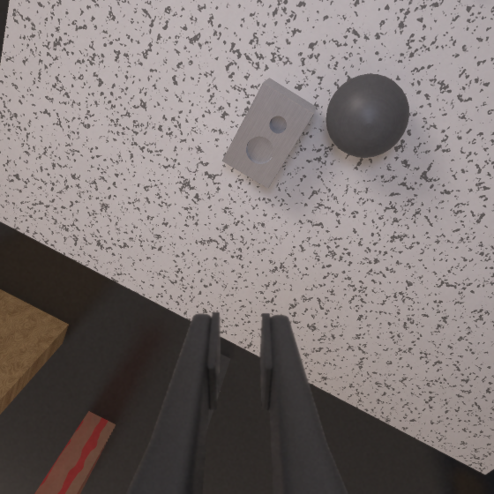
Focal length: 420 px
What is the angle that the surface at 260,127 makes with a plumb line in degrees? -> 90
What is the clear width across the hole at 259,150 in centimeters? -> 2.5
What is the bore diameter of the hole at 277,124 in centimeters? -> 1.5
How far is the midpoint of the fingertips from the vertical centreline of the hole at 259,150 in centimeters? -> 5.3
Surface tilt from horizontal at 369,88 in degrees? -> 50
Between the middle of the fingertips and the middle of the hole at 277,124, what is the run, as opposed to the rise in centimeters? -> 2.9
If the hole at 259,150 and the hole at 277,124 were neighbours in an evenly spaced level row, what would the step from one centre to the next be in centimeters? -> 2.8
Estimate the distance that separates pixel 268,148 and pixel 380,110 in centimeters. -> 10.5
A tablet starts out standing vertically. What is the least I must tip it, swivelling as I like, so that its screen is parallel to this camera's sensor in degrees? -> 60
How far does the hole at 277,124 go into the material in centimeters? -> 1.4
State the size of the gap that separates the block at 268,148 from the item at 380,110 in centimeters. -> 1.0
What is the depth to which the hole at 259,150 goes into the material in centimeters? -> 0.7
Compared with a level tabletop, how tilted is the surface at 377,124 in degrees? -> 10
